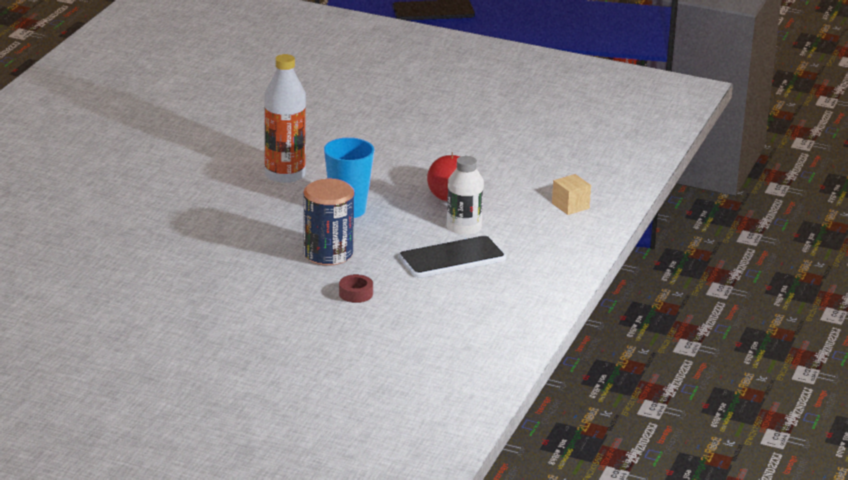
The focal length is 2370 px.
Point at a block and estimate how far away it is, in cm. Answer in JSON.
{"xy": [571, 194], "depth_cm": 362.2}
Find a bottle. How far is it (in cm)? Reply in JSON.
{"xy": [465, 197], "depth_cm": 354.5}
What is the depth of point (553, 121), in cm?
391.4
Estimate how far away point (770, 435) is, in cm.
428.2
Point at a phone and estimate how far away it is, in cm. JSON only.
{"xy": [451, 256], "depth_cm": 350.2}
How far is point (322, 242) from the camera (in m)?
3.461
